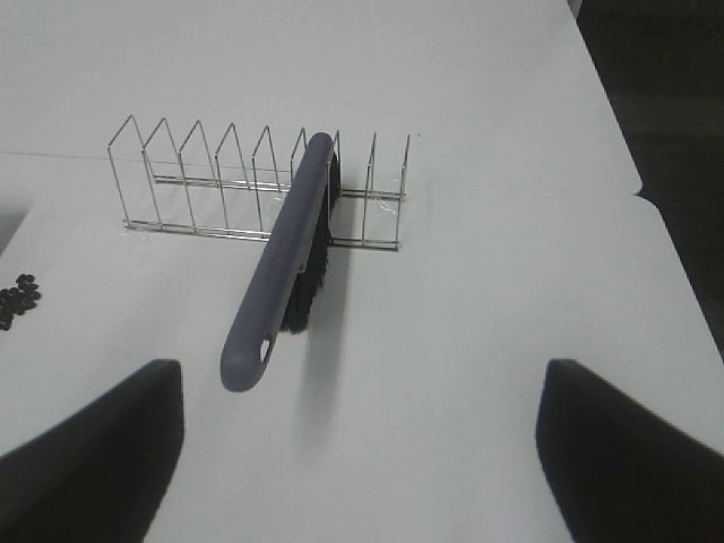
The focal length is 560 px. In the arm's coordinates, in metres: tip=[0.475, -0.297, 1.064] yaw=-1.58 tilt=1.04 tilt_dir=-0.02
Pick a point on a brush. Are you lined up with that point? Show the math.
Brush: pixel (283, 272)
Spot straight below the gripper: below the picture
Error right in the picture ≈ -0.048 m
Error up in the picture ≈ 0.200 m
Picture right, in the arm's axes = (cos(yaw), sin(yaw)) = (cos(-1.58), sin(-1.58)) = (-0.009, -1.000)
Picture up, in the arm's axes = (-sin(yaw), cos(yaw)) = (1.000, -0.009)
Move = error right × picture right + error up × picture up = -0.048 × (-0.009, -1.000) + 0.200 × (1.000, -0.009) = (0.200, 0.046) m
Target = tip + move = (0.475, -0.297) + (0.200, 0.046) = (0.675, -0.251) m
Distance to move = √(0.200² + 0.046²) = 0.205 m
Lined up (within 0.02 m)? 0.205 ≥ 0.02, so no
